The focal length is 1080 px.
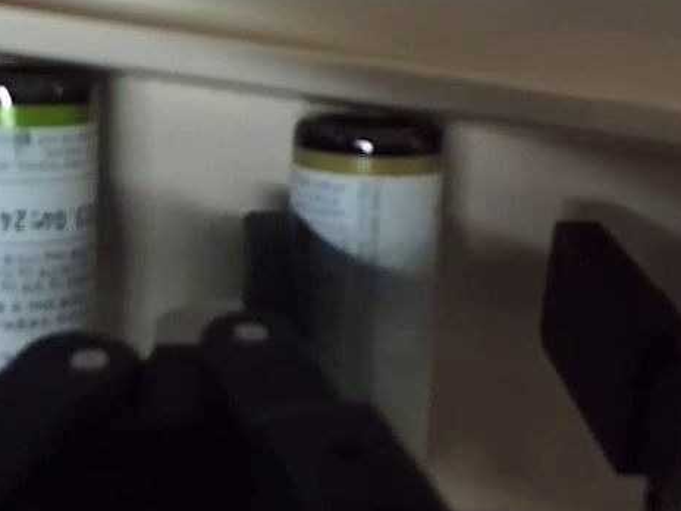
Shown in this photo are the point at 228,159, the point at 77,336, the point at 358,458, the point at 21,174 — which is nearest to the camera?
the point at 358,458

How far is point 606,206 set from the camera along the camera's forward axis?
0.643 feet

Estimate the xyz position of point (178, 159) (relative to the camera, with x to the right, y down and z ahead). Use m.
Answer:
(-0.027, -0.016, 0.179)

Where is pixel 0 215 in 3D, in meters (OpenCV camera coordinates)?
(-0.050, -0.006, 0.155)

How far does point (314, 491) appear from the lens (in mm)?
93

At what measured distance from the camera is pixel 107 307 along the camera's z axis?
0.603ft

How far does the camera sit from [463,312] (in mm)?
196

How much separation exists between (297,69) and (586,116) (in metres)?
0.048

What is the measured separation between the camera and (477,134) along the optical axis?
188 mm

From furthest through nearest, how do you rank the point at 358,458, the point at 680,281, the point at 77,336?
the point at 680,281, the point at 77,336, the point at 358,458

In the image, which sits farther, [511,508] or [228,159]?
[511,508]

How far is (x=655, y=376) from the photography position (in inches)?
5.40

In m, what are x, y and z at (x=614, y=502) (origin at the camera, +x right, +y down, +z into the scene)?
(0.050, 0.046, 0.212)

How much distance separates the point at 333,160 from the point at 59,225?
42mm

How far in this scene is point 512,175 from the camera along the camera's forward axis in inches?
7.52

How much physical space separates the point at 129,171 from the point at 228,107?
20 mm

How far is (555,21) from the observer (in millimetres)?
186

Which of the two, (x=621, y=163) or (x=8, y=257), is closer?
(x=8, y=257)

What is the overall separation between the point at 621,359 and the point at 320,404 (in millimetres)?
48

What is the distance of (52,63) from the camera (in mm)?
161

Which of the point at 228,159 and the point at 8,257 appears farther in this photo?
the point at 228,159

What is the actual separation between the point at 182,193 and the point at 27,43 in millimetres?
40
